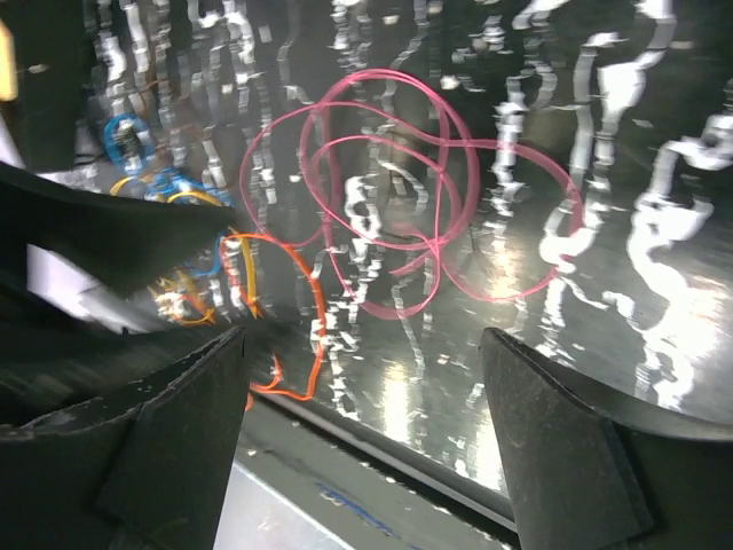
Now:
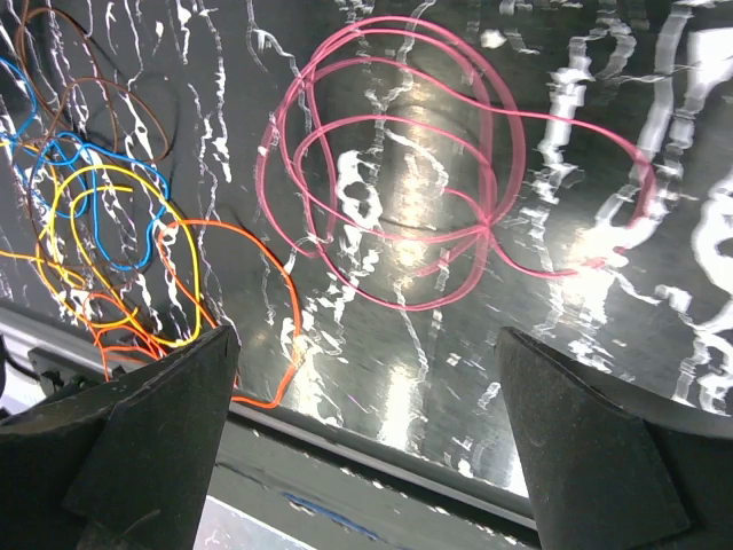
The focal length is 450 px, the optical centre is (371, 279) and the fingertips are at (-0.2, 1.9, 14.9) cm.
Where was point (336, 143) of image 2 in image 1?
[344, 170]
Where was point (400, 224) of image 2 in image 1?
[393, 235]
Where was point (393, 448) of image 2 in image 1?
[402, 444]
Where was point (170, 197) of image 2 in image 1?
[233, 217]
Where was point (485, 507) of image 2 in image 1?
[481, 509]
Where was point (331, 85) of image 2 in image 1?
[340, 126]
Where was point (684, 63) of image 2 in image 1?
[597, 93]
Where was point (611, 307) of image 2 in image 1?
[566, 312]
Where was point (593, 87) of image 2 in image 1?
[529, 117]
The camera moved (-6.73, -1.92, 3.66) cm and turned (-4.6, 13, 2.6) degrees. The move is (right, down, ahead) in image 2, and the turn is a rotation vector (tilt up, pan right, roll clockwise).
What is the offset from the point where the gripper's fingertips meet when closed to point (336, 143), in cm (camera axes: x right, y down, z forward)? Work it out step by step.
Match in image 1: (344, 170)
Lens distortion: small
With the camera's turn undone = (344, 170) rotated by (4.6, -13, -2.6) degrees = (230, 129)
Parallax in x = 230 - 336 = -106 px
Pixels from centre = 230 - 371 = -141 px
Depth = (focal length × move right - pixels from centre × move ahead) / parallax = (450 × (-6.73) - (-141) × 3.66) / (-106) = (-3028.5 - (-516.06)) / (-106) = -2512.44 / (-106) = 23.7 cm
Right of the camera = (x - centre x) × depth / focal length = (336 - 371) × 23.7 / 450 = -1.8 cm
Down from the camera = (y - centre y) × depth / focal length = (143 - 279) × 23.7 / 450 = -7.2 cm
Offset = (right, down, depth) - fingertips = (-1.8, -7.2, 23.7) - (-0.2, 1.9, 14.9) = (-1.6, -9.1, 8.8) cm
Would the fingertips close on that exact spot? no
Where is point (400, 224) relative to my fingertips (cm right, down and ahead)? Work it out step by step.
Match in image 1: (393, 235)
Lens distortion: small
With the camera's turn undone = (393, 235) rotated by (4.6, -13, -2.6) degrees = (287, 198)
Parallax in x = 287 - 400 = -113 px
Pixels from centre = 287 - 371 = -84 px
Depth = (focal length × move right - pixels from centre × move ahead) / parallax = (450 × (-6.73) - (-84) × 3.66) / (-113) = (-3028.5 - (-307.44)) / (-113) = -2721.06 / (-113) = 24.1 cm
Right of the camera = (x - centre x) × depth / focal length = (400 - 371) × 24.1 / 450 = 1.6 cm
Down from the camera = (y - centre y) × depth / focal length = (224 - 279) × 24.1 / 450 = -2.9 cm
Offset = (right, down, depth) - fingertips = (1.6, -2.9, 24.1) - (-0.2, 1.9, 14.9) = (1.8, -4.8, 9.2) cm
Would the fingertips close on that exact spot? no
